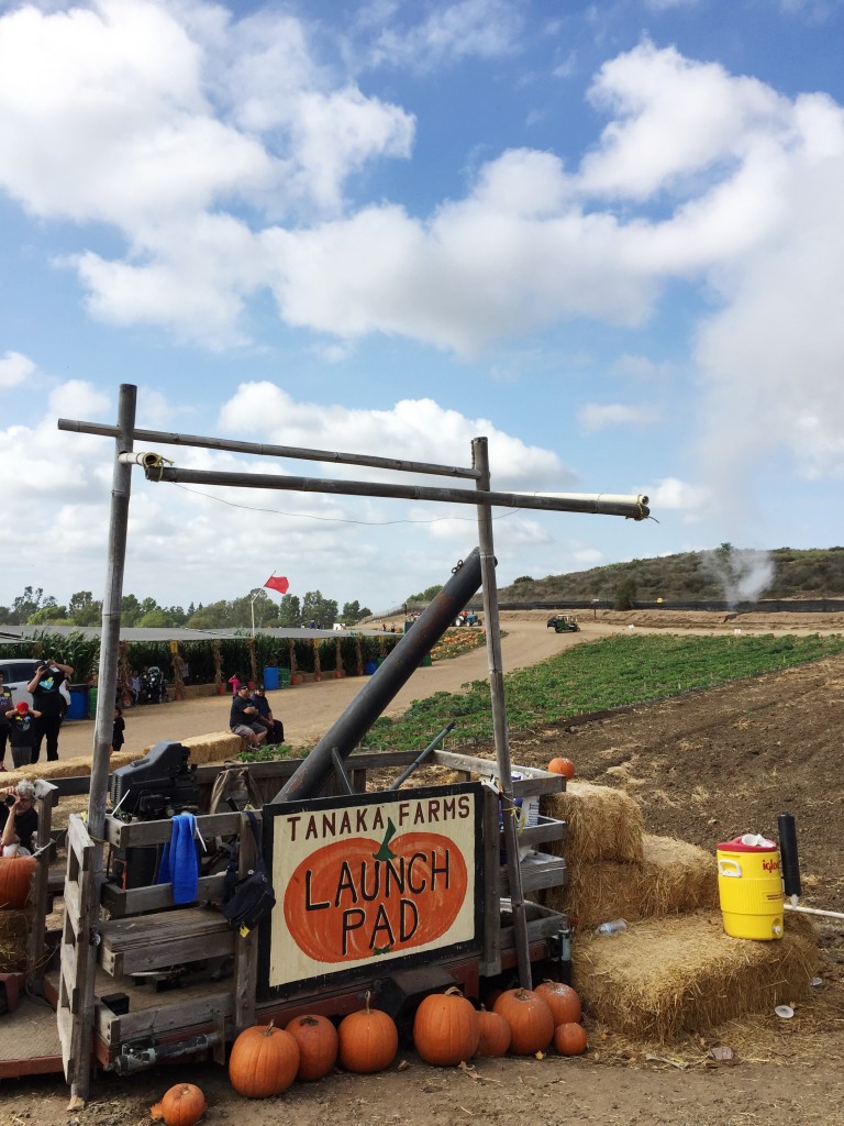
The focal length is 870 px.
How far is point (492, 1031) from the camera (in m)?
6.43
